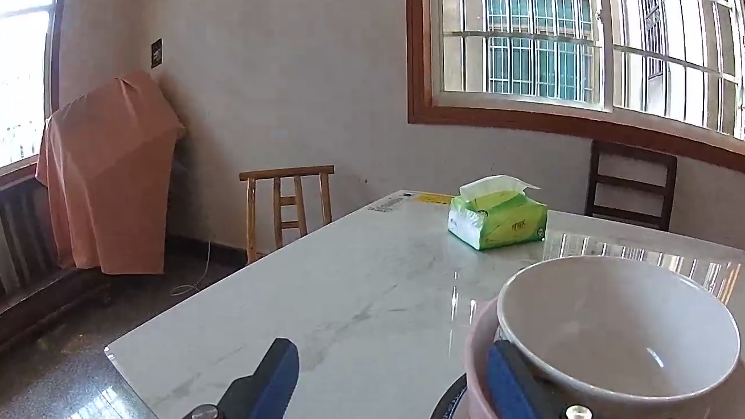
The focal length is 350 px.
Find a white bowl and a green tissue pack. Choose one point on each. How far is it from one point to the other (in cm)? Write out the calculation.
White bowl: pixel (623, 332), depth ≈ 15.3 cm
Green tissue pack: pixel (490, 214), depth ≈ 49.1 cm
Offset across the image ≈ 9.7 cm
Depth offset = 49.1 − 15.3 = 33.8 cm
Distance = √(offset across the image² + depth offset²) = √(9.7² + 33.8²) = 35.2 cm
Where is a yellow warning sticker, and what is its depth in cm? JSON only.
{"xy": [436, 198], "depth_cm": 76.1}
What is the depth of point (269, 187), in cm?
157.2
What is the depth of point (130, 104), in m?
1.506
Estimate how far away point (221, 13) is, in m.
1.448
